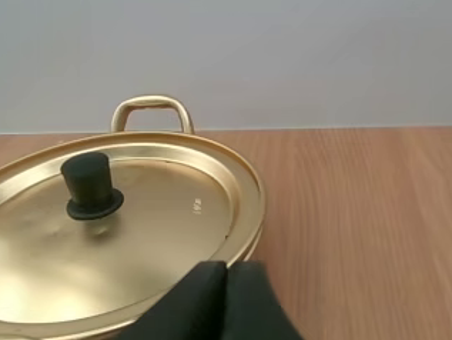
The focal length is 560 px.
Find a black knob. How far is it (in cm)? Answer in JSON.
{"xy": [96, 199], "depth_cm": 26.9}
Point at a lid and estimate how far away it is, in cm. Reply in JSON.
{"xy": [67, 242], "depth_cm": 25.6}
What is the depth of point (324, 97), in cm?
49.2
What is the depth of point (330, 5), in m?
0.450
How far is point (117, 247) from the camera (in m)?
0.248
